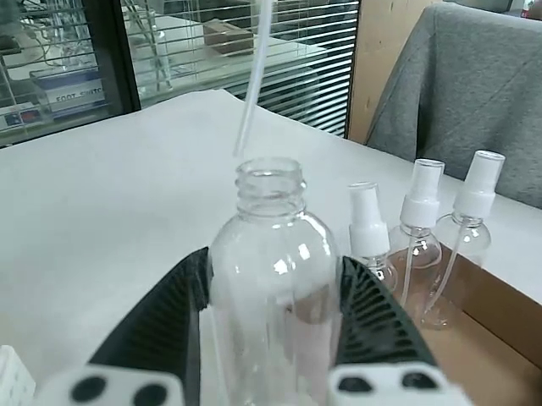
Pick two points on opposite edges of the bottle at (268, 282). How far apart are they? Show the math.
Actual size: about 4.1 cm
Edge pixels: (211, 282), (339, 282)
Apparent size = 339 - 211 = 128 px
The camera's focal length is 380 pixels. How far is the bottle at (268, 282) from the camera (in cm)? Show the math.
Distance from the camera = focal length * actual size / apparent size = 380 * 4.1 / 128 = 12.2 cm
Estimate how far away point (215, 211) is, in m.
0.494
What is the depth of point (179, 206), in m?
0.498
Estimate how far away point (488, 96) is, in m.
0.529
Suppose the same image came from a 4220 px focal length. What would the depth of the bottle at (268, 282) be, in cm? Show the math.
Distance from the camera = focal length * actual size / apparent size = 4220 * 4.1 / 128 = 135.2 cm
